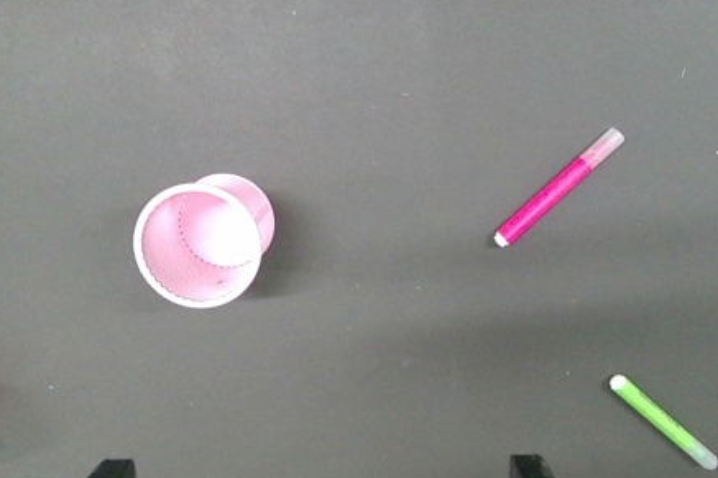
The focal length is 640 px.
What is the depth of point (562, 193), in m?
0.531
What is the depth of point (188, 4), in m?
0.503
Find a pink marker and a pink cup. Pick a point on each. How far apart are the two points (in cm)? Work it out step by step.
Pink marker: pixel (608, 143), depth ≈ 52.4 cm
Pink cup: pixel (206, 230), depth ≈ 54.1 cm
Difference across the image ≈ 34.4 cm
Depth difference = 54.1 − 52.4 = 1.7 cm
Straight-line distance = √(difference across the image² + depth difference²) = √(34.4² + 1.7²) = 34.4 cm
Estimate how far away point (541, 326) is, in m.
0.568
